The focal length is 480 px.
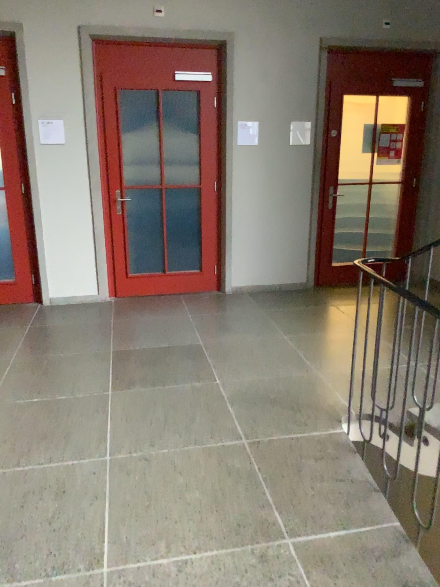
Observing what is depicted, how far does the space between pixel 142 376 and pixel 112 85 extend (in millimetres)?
2774

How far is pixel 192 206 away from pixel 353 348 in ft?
9.68

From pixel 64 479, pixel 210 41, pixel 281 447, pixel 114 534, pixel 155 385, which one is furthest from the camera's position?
pixel 210 41

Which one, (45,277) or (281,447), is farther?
(45,277)

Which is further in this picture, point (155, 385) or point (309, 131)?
point (309, 131)

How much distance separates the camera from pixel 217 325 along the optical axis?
4.13 metres

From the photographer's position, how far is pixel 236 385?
3.10 metres

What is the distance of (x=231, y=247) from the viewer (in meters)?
4.92

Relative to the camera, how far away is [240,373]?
3.26 m

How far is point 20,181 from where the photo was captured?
14.8 feet

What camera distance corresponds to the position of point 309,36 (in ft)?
15.2

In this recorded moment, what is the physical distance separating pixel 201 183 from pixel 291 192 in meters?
0.93

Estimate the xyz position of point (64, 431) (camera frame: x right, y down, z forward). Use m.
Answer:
(-0.82, 0.77, 2.56)

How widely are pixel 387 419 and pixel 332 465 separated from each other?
40cm

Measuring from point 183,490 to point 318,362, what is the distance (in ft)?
5.26

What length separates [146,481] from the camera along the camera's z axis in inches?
85.5

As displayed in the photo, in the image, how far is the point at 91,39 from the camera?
4258 millimetres

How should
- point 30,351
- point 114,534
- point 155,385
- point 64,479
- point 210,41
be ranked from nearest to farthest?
point 114,534, point 64,479, point 155,385, point 30,351, point 210,41

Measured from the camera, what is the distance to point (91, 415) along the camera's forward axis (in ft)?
8.93

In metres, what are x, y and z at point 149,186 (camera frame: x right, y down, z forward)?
(-0.69, -0.99, 4.71)

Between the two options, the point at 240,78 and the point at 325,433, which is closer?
the point at 325,433

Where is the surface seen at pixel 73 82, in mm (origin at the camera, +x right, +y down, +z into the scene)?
(-1303, -1827, 4305)

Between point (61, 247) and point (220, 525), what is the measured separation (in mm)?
3383
